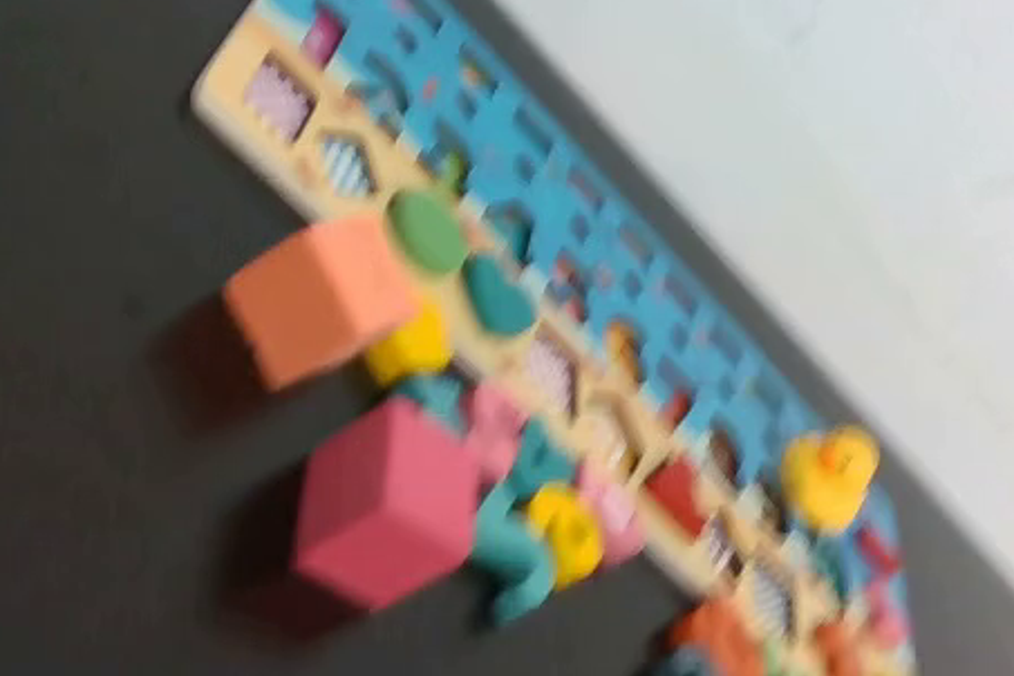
estimated width of the pink cube at <388, 495> = 0.061 meters
the pink cube at <388, 495> to the board at <352, 83> straight line = 0.204 meters
